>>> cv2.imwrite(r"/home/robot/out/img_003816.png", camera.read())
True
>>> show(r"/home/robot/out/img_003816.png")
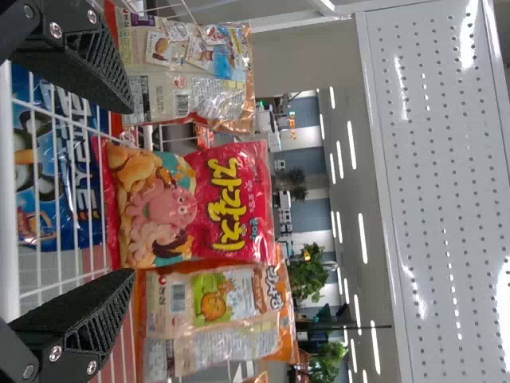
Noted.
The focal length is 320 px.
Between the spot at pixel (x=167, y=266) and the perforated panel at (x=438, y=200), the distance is 37.0 cm.
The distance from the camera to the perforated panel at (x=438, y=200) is 42.2 cm.
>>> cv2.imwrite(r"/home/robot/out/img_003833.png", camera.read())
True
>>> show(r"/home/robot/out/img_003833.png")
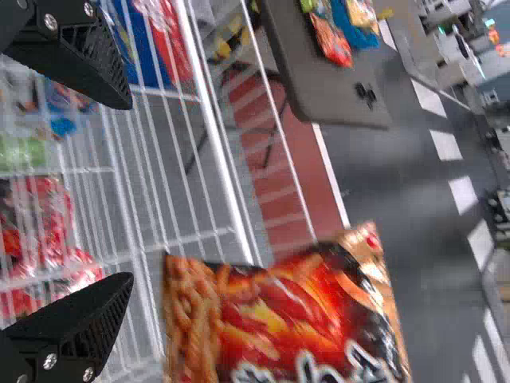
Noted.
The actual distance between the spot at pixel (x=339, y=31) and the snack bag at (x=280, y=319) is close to 120.6 cm.
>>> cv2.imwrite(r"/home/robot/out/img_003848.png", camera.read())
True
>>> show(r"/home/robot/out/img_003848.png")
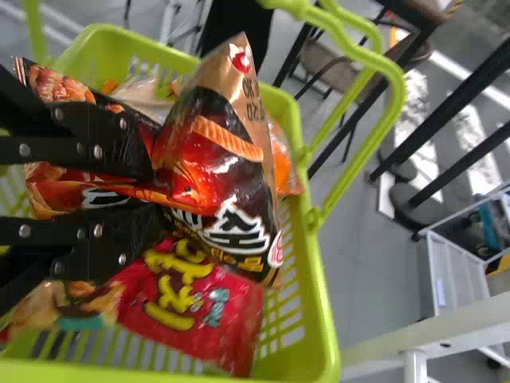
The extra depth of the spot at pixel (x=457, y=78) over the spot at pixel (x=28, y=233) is 394.4 cm.
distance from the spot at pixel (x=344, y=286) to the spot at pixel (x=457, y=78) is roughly 394.3 cm
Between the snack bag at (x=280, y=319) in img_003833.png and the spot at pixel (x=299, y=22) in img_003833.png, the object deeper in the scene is the spot at pixel (x=299, y=22) in img_003833.png.
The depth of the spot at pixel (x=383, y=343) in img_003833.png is 22.0 cm.
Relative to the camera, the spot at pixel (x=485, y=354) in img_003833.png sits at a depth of 378.3 cm.
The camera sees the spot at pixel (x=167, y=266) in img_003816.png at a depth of 40.0 cm.
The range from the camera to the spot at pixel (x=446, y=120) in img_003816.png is 43.2 cm.
